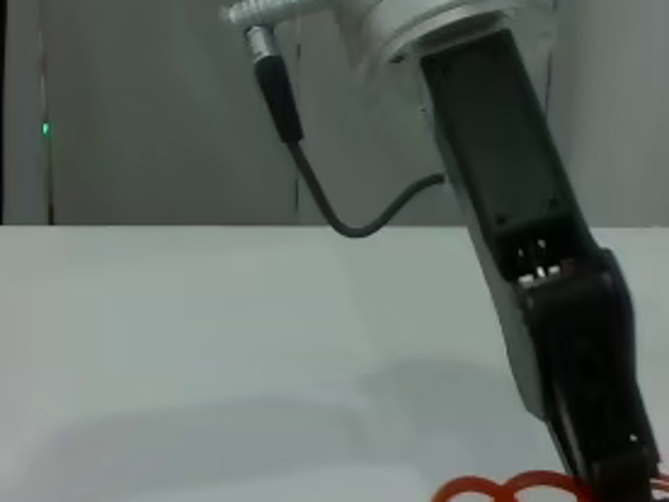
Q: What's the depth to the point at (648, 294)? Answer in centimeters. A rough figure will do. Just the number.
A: 72
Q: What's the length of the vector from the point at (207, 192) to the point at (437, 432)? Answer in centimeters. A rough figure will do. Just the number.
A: 113
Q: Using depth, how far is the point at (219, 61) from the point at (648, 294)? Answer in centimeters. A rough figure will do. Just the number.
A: 97
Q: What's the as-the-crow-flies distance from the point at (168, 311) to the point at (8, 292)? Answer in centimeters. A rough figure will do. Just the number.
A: 8
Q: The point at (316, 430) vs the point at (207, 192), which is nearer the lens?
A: point at (316, 430)
